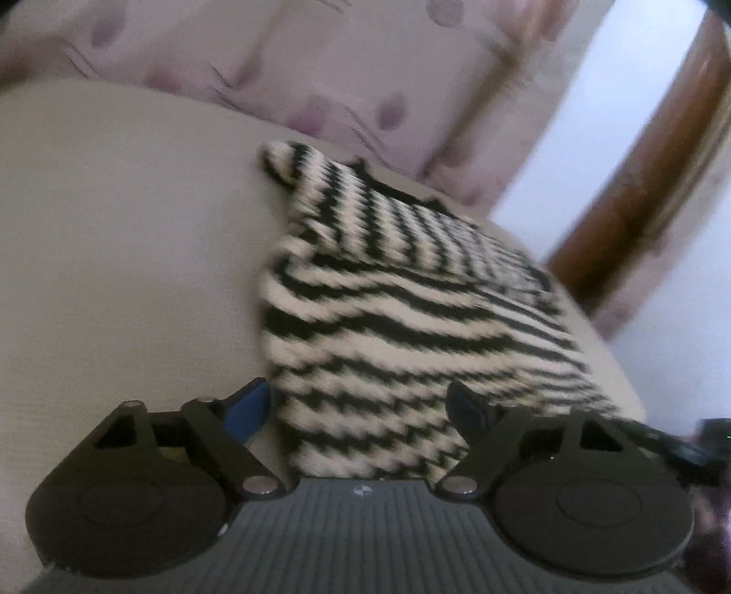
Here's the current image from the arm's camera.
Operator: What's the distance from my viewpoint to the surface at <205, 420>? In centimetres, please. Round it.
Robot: 8 centimetres.
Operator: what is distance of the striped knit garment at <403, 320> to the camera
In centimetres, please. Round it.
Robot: It's 25 centimetres away.
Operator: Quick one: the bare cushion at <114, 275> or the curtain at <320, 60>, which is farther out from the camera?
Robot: Farther: the curtain
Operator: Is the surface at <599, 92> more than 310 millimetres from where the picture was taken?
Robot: yes
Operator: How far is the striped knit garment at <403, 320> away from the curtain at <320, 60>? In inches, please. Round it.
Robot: Looks like 17 inches.
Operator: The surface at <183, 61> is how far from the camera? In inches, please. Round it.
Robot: Roughly 14 inches.
